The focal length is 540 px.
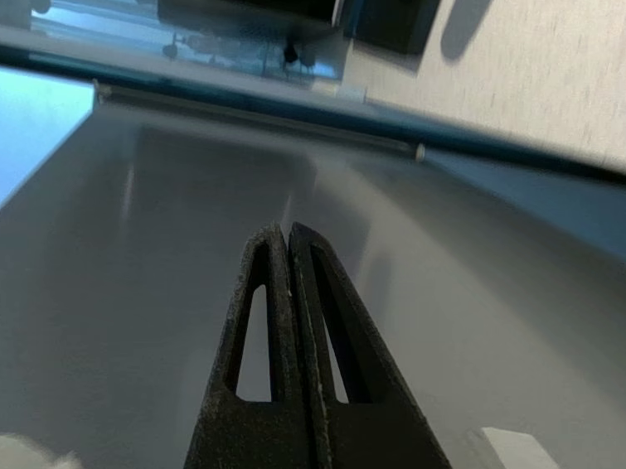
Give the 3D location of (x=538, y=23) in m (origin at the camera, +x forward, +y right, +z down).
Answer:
(0.401, 0.155, -0.147)

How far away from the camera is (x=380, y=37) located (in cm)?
66.8

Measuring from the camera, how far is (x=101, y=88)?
1.936 ft

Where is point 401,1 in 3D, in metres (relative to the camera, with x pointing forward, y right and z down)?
(0.623, 0.095, -0.260)

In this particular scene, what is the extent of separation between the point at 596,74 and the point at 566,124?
1.25 inches

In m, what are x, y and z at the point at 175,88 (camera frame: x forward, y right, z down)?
(0.668, -0.177, -0.185)

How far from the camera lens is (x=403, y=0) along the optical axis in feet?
2.03

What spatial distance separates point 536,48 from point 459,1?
0.450ft

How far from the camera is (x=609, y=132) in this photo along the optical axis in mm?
326

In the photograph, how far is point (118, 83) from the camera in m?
0.64

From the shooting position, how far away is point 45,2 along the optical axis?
3.562ft

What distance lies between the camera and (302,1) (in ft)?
2.73

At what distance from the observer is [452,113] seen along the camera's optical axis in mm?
484

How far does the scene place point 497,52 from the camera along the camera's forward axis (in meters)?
0.44
